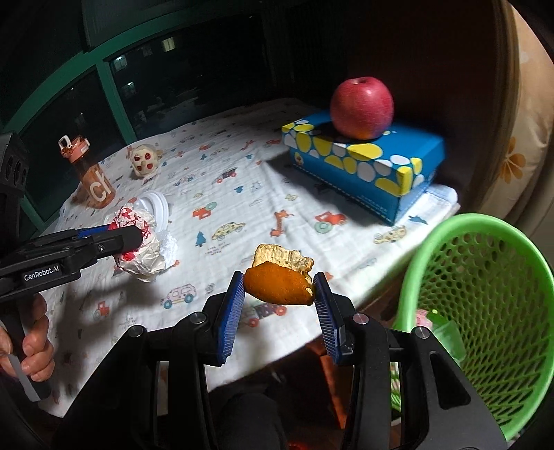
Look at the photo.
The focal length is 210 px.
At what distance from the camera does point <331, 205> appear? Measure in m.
Estimated at 0.297 m.
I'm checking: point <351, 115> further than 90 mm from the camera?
Yes
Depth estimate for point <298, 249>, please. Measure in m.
Point <298, 249> sits about 0.253 m away.
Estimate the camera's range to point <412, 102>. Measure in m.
The depth is 0.257 m.
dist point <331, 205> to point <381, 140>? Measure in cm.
The distance is about 11.6 cm.
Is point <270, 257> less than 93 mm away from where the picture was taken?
No
